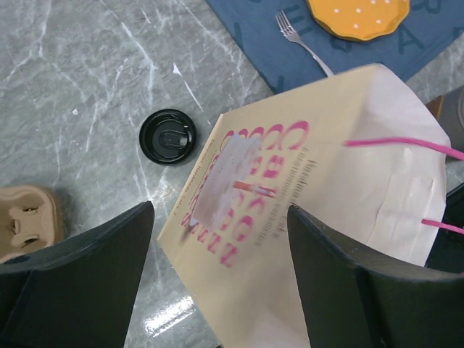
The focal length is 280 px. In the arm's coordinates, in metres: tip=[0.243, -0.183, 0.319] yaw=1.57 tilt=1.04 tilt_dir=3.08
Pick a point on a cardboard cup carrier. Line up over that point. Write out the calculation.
Cardboard cup carrier: pixel (22, 225)
Going straight down, the gripper lands at: (208, 217)
Error right in the image ≈ -0.270 m
Error up in the image ≈ -0.018 m
Image right, in the arm's axes = (cos(yaw), sin(yaw)) = (cos(1.57), sin(1.57)) = (0.001, 1.000)
Image up, in the arm's axes = (-sin(yaw), cos(yaw)) = (-1.000, 0.001)
Move = error right × image right + error up × image up = -0.270 × (0.001, 1.000) + (-0.018) × (-1.000, 0.001) = (0.018, -0.270) m
Goal = tip + move = (0.243, -0.183) + (0.018, -0.270) = (0.261, -0.453) m
Length of the move = √(0.018² + (-0.270)²) = 0.271 m
Lined up before moving (within 0.02 m)? 0.271 ≥ 0.02, so no
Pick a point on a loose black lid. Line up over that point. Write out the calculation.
Loose black lid: pixel (167, 135)
Going straight down, the gripper lands at: (208, 217)
Error right in the image ≈ -0.068 m
Error up in the image ≈ 0.127 m
Image right, in the arm's axes = (cos(yaw), sin(yaw)) = (cos(1.57), sin(1.57)) = (0.001, 1.000)
Image up, in the arm's axes = (-sin(yaw), cos(yaw)) = (-1.000, 0.001)
Move = error right × image right + error up × image up = -0.068 × (0.001, 1.000) + 0.127 × (-1.000, 0.001) = (-0.127, -0.068) m
Goal = tip + move = (0.243, -0.183) + (-0.127, -0.068) = (0.116, -0.251) m
Length of the move = √((-0.127)² + (-0.068)²) = 0.144 m
Lined up before moving (within 0.02 m)? 0.144 ≥ 0.02, so no
